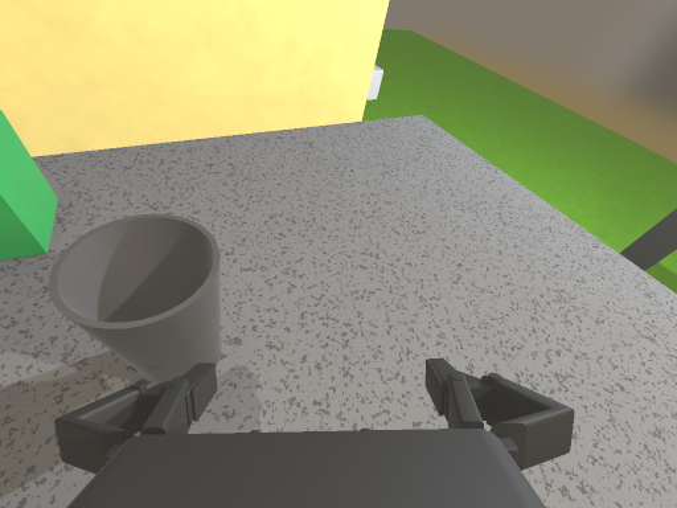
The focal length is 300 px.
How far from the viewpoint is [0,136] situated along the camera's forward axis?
9.24 inches

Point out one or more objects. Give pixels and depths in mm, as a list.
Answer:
- cup (144, 286): 197 mm

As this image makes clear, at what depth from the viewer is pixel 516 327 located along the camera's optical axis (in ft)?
0.990

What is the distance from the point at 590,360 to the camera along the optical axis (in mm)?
290

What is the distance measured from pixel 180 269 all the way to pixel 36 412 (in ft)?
0.412

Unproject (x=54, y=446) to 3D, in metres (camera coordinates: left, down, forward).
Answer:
(0.170, 0.116, 0.182)

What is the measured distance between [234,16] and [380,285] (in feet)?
1.739

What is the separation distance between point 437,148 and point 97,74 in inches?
22.26

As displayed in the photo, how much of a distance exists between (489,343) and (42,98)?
0.700m

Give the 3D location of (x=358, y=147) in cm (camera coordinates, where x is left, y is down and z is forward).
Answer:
(-3.3, -17.2, 49.1)

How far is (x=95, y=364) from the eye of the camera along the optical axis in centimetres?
21.6

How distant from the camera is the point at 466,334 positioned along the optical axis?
286 mm

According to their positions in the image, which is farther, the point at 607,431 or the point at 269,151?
the point at 269,151

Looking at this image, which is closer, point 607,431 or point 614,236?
point 607,431

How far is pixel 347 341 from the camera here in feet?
0.853

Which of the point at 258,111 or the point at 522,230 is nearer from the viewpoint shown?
the point at 522,230

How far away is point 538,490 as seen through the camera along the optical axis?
0.691 feet

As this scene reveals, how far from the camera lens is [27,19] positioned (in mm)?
403
